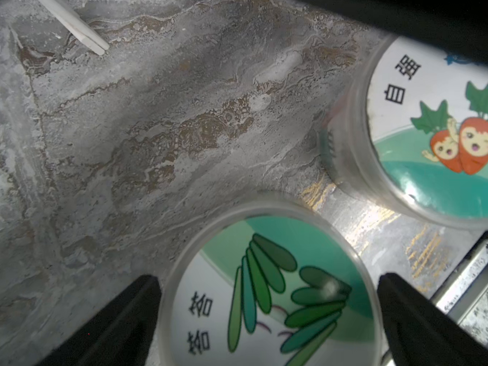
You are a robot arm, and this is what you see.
The carrot-lidded seed container near column 271, row 311 lies roughly 1.3 centimetres from the fingertips.
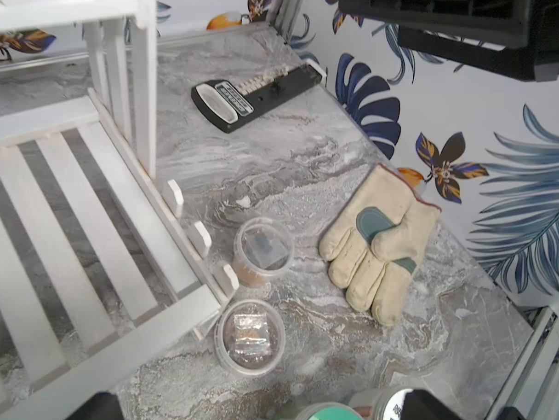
The glove lies roughly 39.4 centimetres from the fingertips.
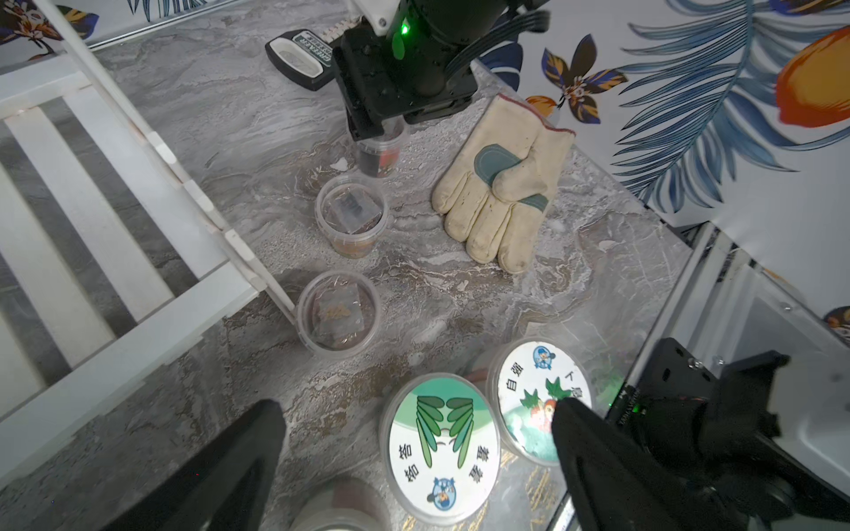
The work glove lies roughly 31.6 centimetres from the fingertips.
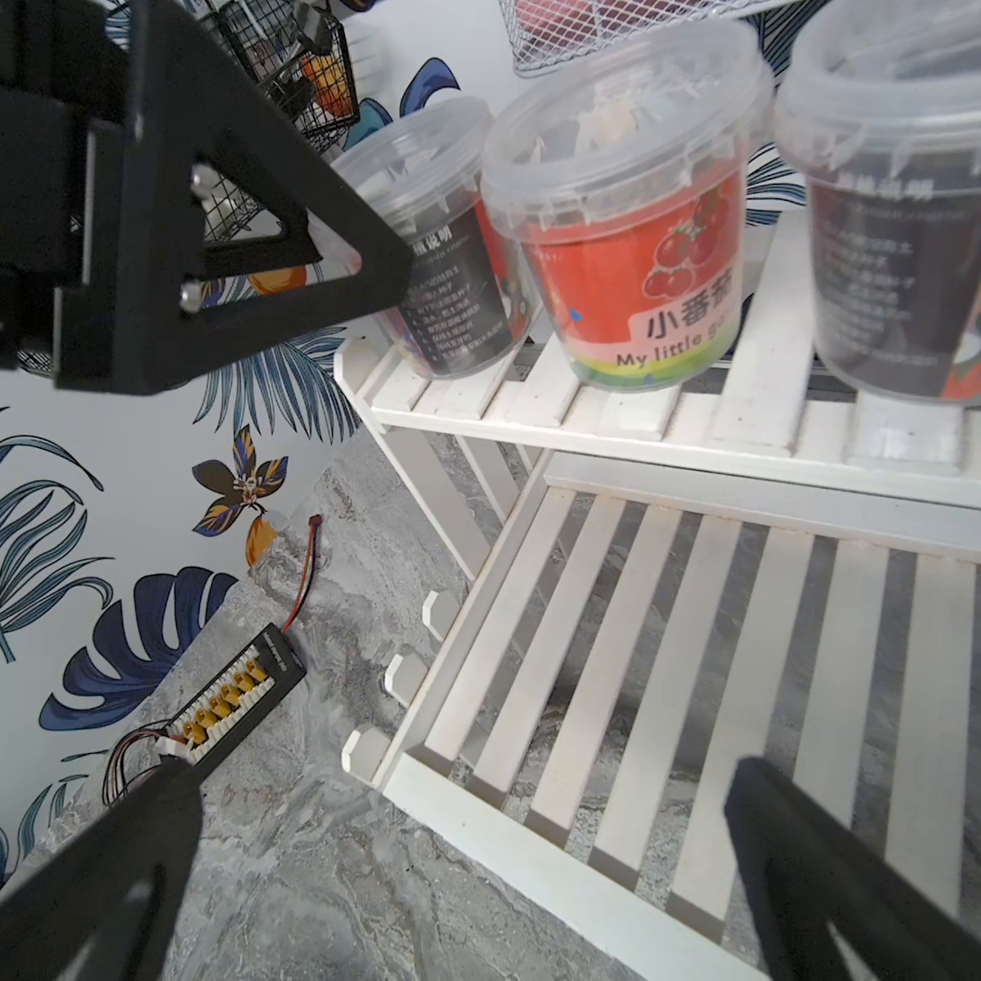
The dark label near column 454, row 329 lies roughly 13.6 centimetres from the fingertips.
